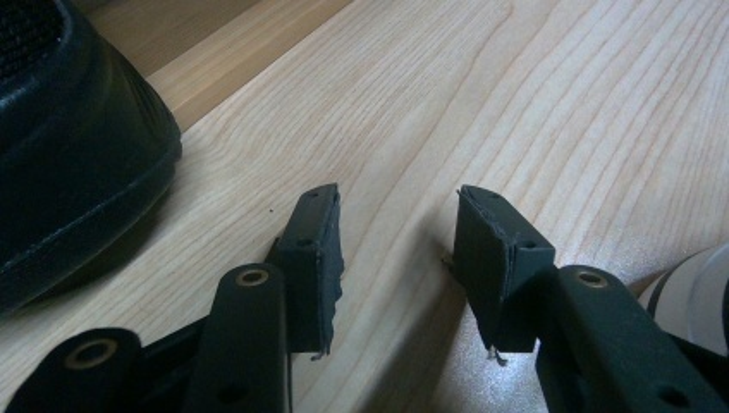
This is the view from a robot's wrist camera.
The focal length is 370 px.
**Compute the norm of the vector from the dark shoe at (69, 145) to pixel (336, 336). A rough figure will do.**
~7 centimeters

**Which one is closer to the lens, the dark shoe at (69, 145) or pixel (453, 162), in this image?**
Pretty sure it's the dark shoe at (69, 145).

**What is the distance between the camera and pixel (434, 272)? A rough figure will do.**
Roughly 11 centimeters from the viewpoint.

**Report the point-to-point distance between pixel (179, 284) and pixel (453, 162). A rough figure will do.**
Somewhere around 9 centimeters.

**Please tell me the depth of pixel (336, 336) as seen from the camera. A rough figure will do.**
It's 10 centimeters away.

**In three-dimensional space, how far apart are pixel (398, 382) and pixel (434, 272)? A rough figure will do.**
That's roughly 3 centimeters.

